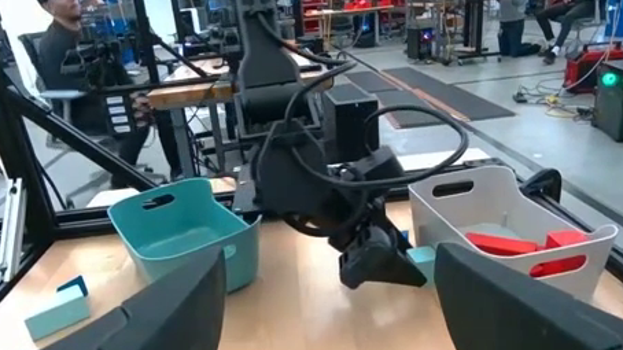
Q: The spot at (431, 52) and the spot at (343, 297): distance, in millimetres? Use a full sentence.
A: The direct distance between the spot at (431, 52) and the spot at (343, 297) works out to 5537 mm.
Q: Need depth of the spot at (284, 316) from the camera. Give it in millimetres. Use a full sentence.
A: In this image, the depth of the spot at (284, 316) is roughly 462 mm.
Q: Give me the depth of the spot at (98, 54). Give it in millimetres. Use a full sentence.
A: From the lens, the spot at (98, 54) is about 1926 mm away.
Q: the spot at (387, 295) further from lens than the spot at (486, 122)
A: No.
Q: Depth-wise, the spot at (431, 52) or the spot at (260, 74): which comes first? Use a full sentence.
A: For the spot at (431, 52) versus the spot at (260, 74), closer to the camera is the spot at (260, 74).
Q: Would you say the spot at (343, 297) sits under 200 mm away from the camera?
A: No.
